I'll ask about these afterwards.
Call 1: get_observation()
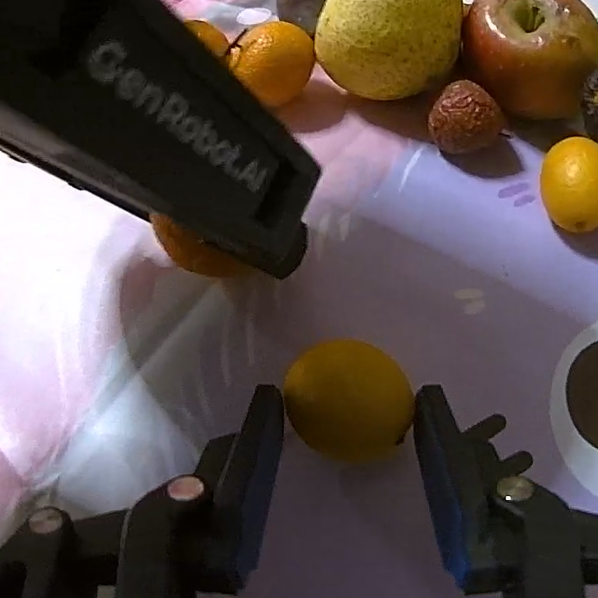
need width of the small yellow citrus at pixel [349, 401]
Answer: 1.4 in.
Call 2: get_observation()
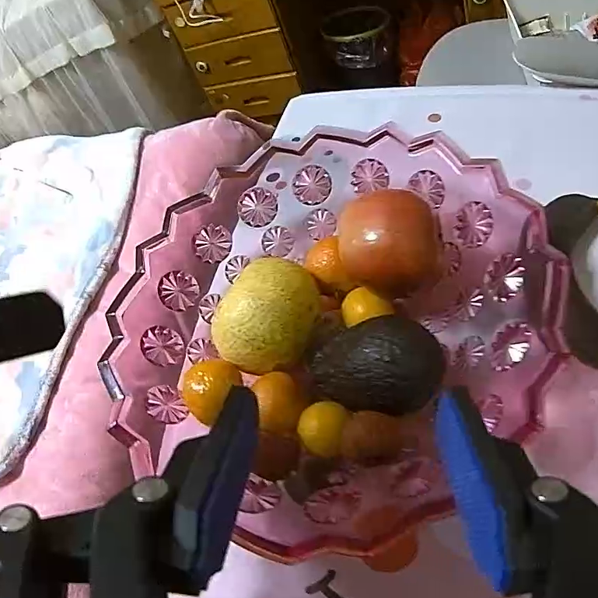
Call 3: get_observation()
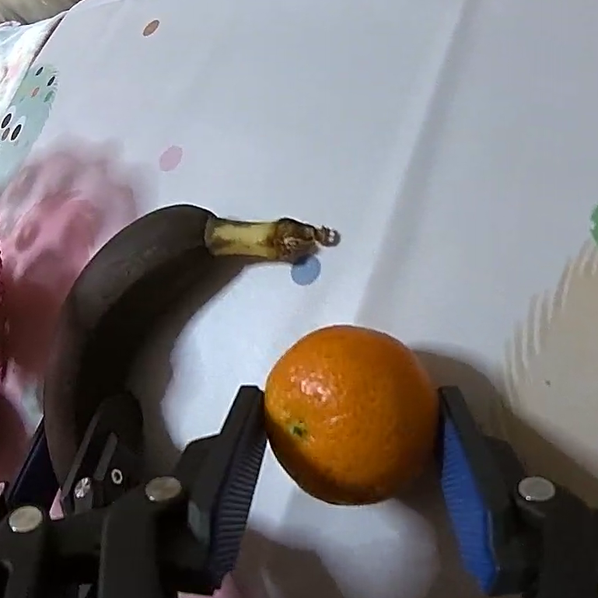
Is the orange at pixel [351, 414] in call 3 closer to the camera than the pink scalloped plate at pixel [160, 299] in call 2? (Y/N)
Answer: Y.
